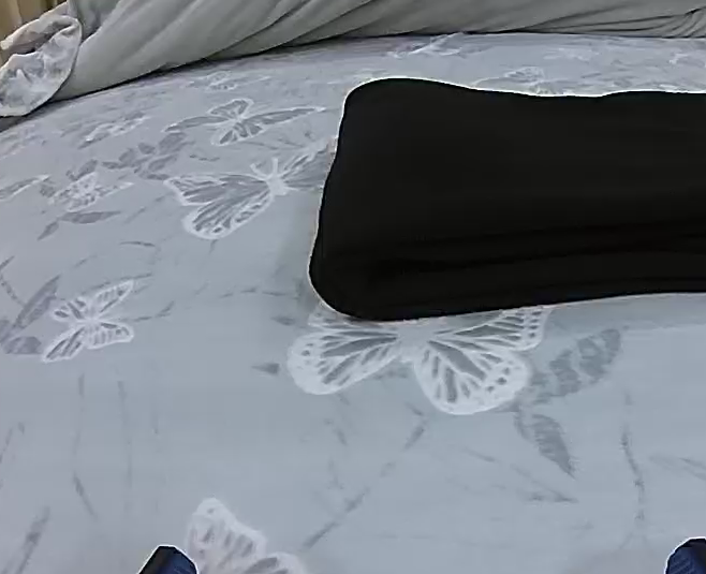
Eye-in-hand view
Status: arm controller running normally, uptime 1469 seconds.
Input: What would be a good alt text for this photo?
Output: Folded black fabric resting on a butterfly-patterned bed cover.
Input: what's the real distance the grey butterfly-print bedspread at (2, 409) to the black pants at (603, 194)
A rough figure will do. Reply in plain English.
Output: ~291 mm
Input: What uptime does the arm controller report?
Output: 1469 seconds
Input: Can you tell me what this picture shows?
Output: It shows a folded black cloth item lying on a pale grey bed cover with a butterfly and leaf print, with more grey bedding bunched up behind it and two dark blue gripper tips at the bottom edge.
